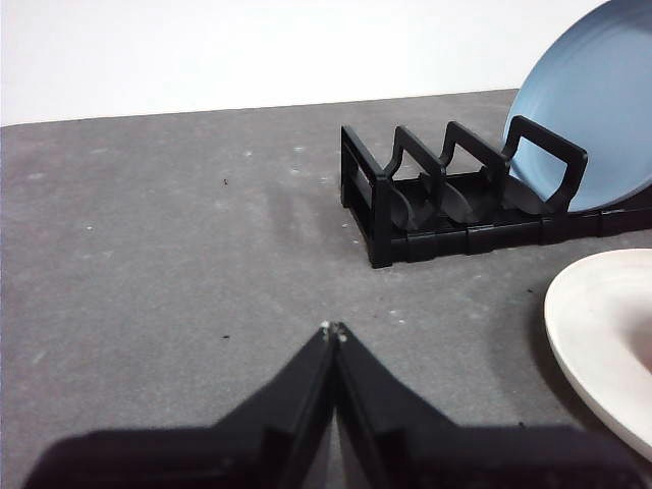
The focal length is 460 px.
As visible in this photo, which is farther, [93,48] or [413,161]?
[93,48]

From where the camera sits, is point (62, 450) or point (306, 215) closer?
point (62, 450)

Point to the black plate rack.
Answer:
(428, 204)

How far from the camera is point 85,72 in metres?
0.68

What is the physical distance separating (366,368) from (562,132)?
43.2cm

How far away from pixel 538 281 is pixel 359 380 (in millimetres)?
298

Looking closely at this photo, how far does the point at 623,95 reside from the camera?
0.41 m

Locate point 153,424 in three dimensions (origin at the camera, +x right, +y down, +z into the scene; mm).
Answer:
(-96, 95, 247)

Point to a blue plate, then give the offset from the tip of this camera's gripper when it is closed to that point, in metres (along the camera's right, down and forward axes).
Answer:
[592,112], offset (0.238, -0.149, 0.296)

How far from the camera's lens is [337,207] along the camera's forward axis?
1.495 ft

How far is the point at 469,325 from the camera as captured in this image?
312 mm

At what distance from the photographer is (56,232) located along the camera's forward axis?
0.41 meters

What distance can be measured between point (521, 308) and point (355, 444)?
26.7 centimetres

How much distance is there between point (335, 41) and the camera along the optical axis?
2.403 ft

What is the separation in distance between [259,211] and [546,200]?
26.0cm

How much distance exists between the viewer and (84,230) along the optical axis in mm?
418

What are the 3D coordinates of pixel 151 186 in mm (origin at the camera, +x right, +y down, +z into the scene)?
(-195, -62, 497)

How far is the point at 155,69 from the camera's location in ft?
2.30

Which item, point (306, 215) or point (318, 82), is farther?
point (318, 82)
